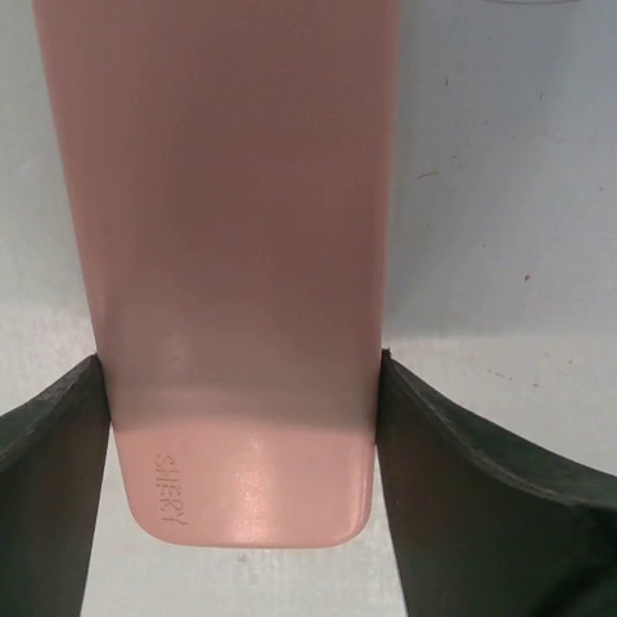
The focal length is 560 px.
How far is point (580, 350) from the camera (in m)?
0.156
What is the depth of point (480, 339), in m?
0.157
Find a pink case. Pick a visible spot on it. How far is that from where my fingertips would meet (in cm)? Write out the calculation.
Where the fingertips would meet: pixel (244, 371), depth ≈ 14.9 cm
Pink case: pixel (224, 95), depth ≈ 10.4 cm
Ahead = object depth − fingertip depth = 10.4 − 14.9 = -4.5 cm
Right of the fingertips ≈ -0.3 cm
Down from the fingertips ≈ -5.7 cm
Straight-line distance = √(ahead² + right² + down²) = √((-4.5)² + (-0.3)² + (-5.7)²) = 7.3 cm
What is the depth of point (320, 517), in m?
0.143
